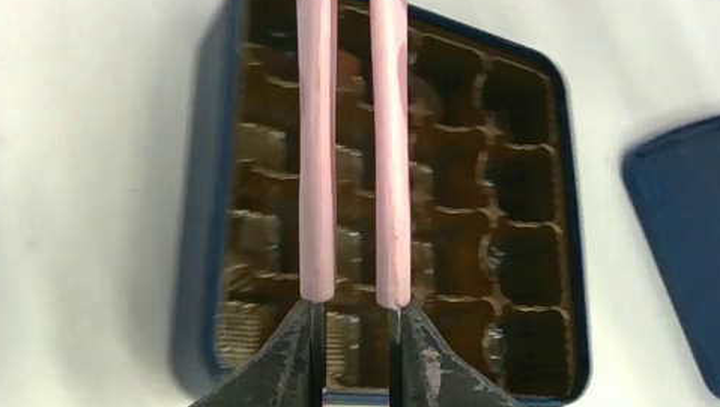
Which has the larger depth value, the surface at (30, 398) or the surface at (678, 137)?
The surface at (678, 137)

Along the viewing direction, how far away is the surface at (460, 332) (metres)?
About 0.302 metres

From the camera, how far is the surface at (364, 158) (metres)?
About 0.318 metres

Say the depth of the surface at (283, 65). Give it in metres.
About 0.304 metres

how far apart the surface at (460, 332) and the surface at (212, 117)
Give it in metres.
About 0.148 metres

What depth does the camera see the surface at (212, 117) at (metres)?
About 0.265 metres

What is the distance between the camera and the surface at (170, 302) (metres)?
About 0.274 metres

